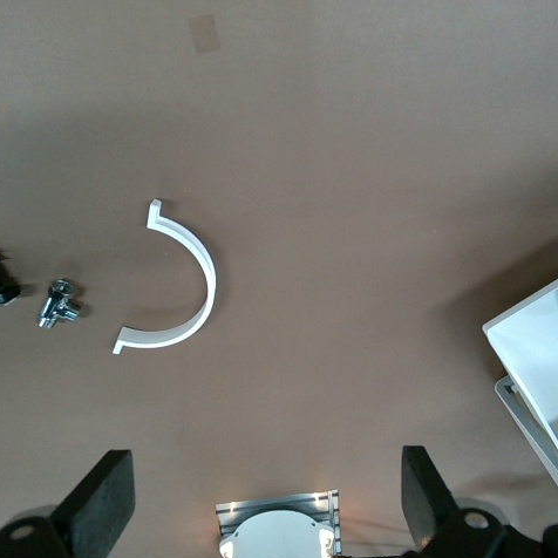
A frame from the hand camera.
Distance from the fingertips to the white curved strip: 41.0 centimetres.
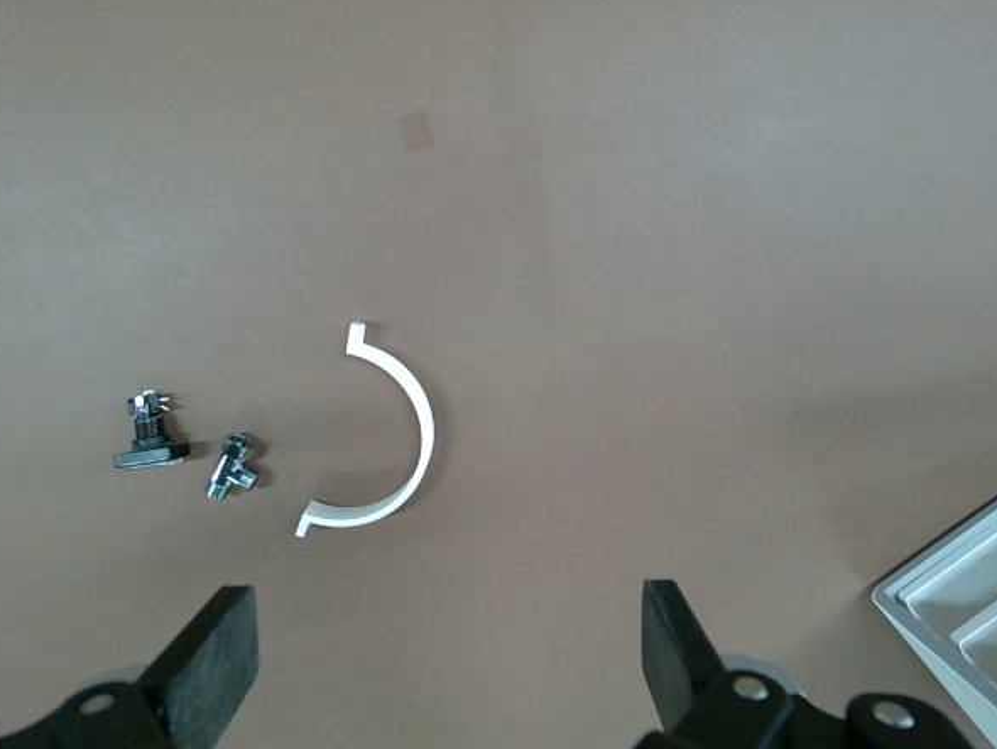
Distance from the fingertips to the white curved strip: 43.3 centimetres.
